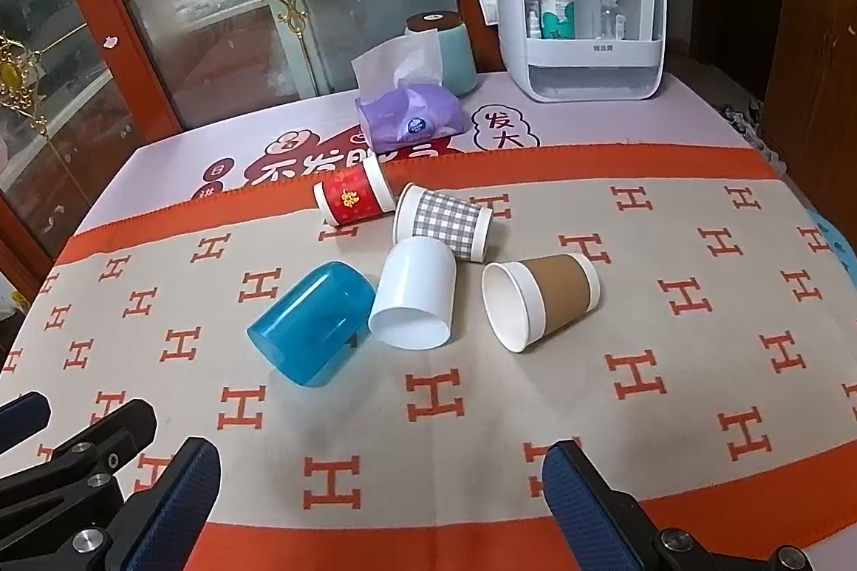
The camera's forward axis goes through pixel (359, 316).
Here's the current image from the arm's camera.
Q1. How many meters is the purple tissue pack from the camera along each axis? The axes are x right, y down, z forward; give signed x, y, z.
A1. (0.038, -0.294, 0.576)

